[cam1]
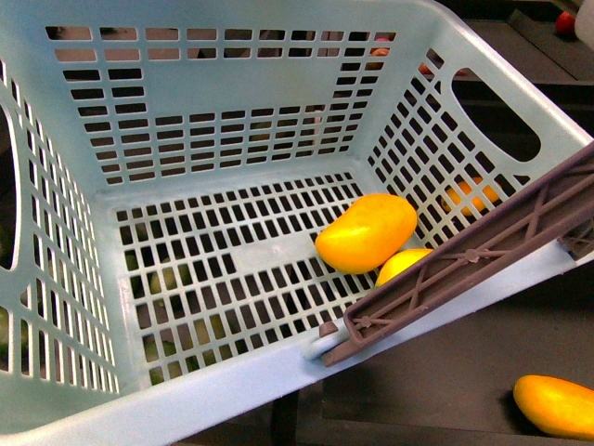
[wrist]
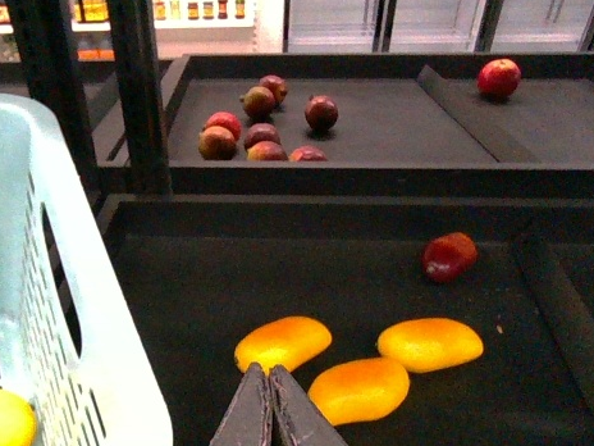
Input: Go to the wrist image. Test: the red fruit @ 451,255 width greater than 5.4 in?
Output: No
